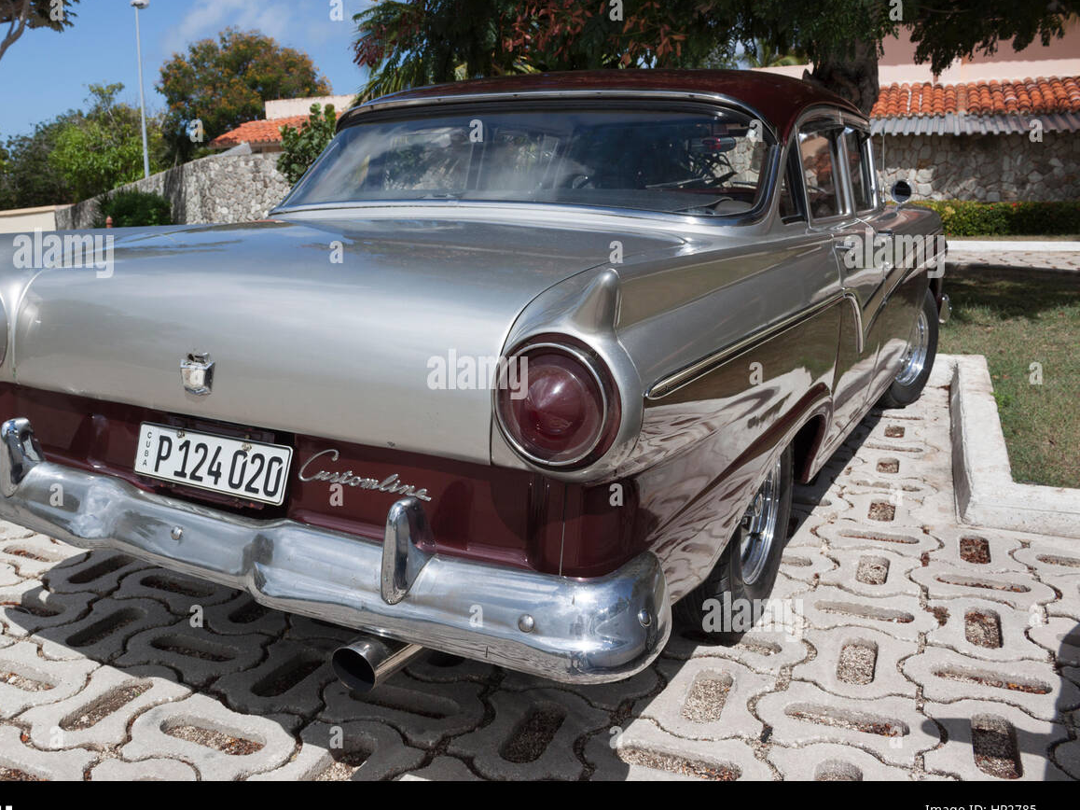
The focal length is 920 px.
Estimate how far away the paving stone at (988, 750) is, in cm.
243.4
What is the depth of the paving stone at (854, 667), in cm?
285.4
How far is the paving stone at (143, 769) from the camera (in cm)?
231.6
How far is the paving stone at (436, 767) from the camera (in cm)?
233.0
